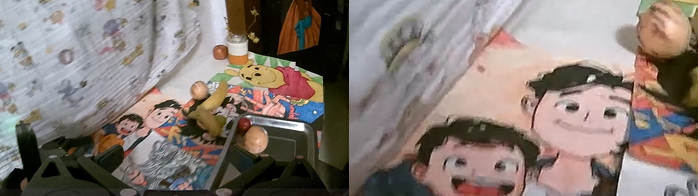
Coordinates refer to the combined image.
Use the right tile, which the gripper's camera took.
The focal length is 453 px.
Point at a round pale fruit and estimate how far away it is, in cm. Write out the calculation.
Location: (664, 31)
Edge pixels: (663, 1), (663, 58)
Size in pixels = 58 - 1 = 57 px
True size ≈ 5.1 cm
Depth = focal length × true size / size in pixels = 453 × 5.1 / 57 = 40.5 cm
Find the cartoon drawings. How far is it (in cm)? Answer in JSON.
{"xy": [473, 167], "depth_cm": 26.7}
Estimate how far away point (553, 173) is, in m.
0.273
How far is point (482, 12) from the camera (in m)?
0.295
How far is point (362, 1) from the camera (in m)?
0.164
